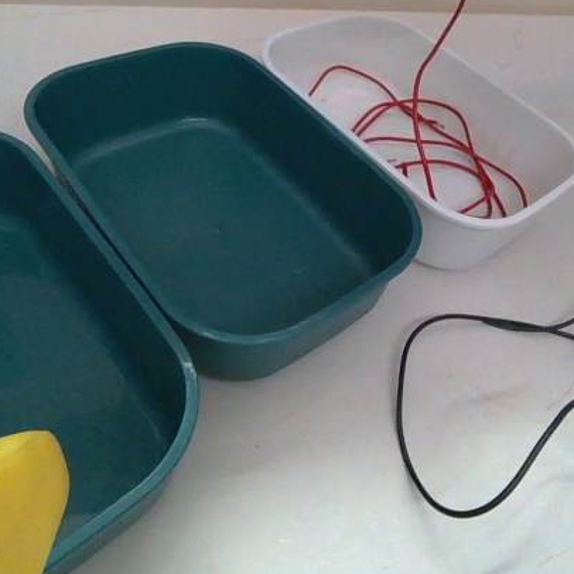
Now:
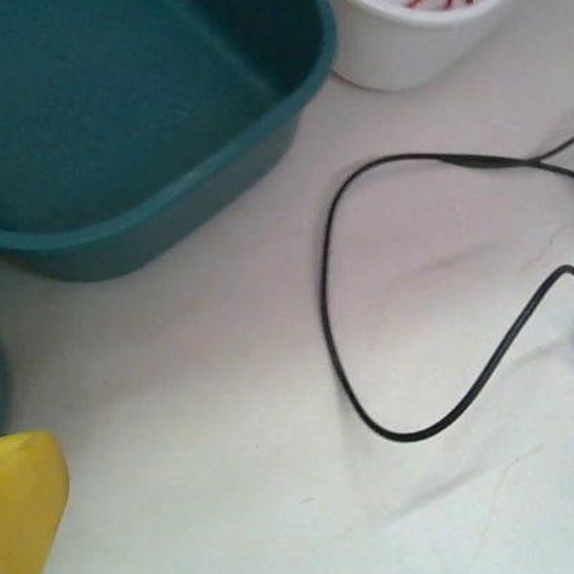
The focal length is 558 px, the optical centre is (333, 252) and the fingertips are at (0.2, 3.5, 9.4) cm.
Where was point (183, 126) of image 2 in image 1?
[299, 279]
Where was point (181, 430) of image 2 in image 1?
[290, 500]
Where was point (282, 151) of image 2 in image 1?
[371, 306]
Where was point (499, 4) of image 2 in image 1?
[527, 218]
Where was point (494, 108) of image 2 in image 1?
[522, 288]
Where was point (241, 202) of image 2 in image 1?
[337, 339]
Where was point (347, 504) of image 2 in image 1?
out of view
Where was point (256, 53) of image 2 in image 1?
[355, 236]
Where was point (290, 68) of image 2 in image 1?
[385, 249]
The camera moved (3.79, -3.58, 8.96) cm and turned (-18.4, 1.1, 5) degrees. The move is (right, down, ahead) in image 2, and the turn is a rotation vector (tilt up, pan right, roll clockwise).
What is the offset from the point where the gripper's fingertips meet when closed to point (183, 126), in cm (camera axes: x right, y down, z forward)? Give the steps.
In image 1: (299, 279)
Lens distortion: small
Without the rotation = (299, 279) rotated by (18.4, -1.1, -5) degrees = (281, 100)
Parallax in x = 281 - 183 = 98 px
Pixels from centre = 281 - 333 = -52 px
Depth = (focal length * move right - pixels from centre * move ahead) / parallax = (558 * 3.79 - (-52) * 8.96) / 98 = (2114.82 - (-465.92)) / 98 = 2580.74 / 98 = 26.3 cm
Right of the camera = (x - centre x) * depth / focal length = (183 - 333) * 26.3 / 558 = -7.1 cm
Down from the camera = (y - centre y) * depth / focal length = (126 - 252) * 26.3 / 558 = -5.9 cm
From the fingertips = (right, down, depth) - fingertips = (-7.1, -5.9, 26.3) - (0.2, 3.5, 9.4) = (-7.3, -9.4, 16.9) cm
Would the fingertips close on that exact spot? no
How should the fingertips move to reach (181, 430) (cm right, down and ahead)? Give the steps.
In image 1: (290, 500)
Lens distortion: small
Without the rotation = (290, 500) rotated by (18.4, -1.1, -5) degrees = (296, 310)
Parallax in y = 310 - 430 = -120 px
Pixels from centre = 310 - 252 = 58 px
Depth = (focal length * move down - pixels from centre * move ahead) / parallax = (558 * (-3.58) - 58 * 8.96) / (-120) = (-1997.64 - 519.68) / (-120) = -2517.32 / (-120) = 21.0 cm
Right of the camera = (x - centre x) * depth / focal length = (181 - 333) * 21.0 / 558 = -5.7 cm
Down from the camera = (y - centre y) * depth / focal length = (430 - 252) * 21.0 / 558 = 6.7 cm
From the fingertips = (right, down, depth) - fingertips = (-5.7, 6.7, 21.0) - (0.2, 3.5, 9.4) = (-5.9, 3.2, 11.6) cm
Would the fingertips close on that exact spot? no
